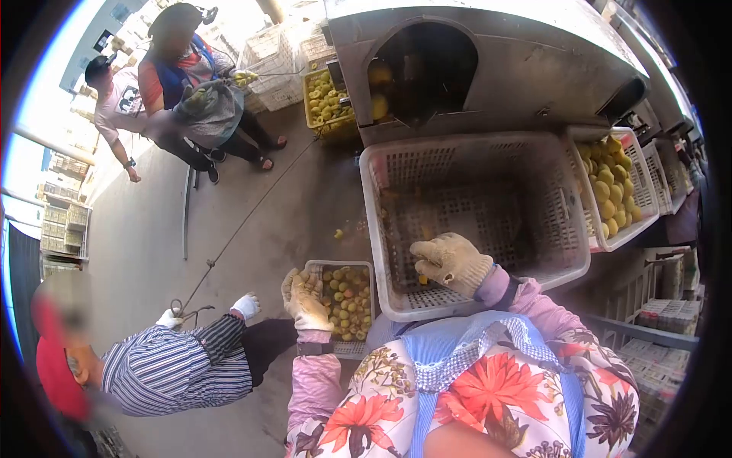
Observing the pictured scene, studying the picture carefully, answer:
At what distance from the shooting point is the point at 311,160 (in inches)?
62.65

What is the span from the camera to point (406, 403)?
0.173 meters

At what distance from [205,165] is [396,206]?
5.985 feet

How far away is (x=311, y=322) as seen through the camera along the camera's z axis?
0.386 meters

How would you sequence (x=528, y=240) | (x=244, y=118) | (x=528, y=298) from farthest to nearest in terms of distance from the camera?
(x=244, y=118) → (x=528, y=240) → (x=528, y=298)

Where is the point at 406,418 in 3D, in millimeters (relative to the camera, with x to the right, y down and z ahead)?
(44, 168, 158)

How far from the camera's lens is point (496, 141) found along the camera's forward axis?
1.484ft

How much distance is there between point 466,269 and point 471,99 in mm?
326

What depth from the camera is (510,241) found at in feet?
2.100

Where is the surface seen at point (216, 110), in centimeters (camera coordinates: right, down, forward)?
(-79.7, -68.0, 102.2)

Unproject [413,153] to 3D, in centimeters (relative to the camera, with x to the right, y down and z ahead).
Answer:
(12.5, -17.3, 49.7)

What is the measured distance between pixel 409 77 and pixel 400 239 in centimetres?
45.9

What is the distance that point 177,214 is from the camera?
172.1 centimetres

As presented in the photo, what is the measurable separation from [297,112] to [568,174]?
193.2cm

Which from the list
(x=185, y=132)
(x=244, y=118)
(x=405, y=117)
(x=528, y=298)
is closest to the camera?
(x=528, y=298)

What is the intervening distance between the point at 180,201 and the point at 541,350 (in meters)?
2.512

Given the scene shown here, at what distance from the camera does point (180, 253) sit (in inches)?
66.10

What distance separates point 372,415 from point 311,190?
152.1 centimetres

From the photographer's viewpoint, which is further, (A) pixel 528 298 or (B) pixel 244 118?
(B) pixel 244 118

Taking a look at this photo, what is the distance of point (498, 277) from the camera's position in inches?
12.43

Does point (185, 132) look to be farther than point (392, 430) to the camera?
Yes

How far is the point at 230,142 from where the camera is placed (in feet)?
5.319

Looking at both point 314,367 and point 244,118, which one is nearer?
point 314,367
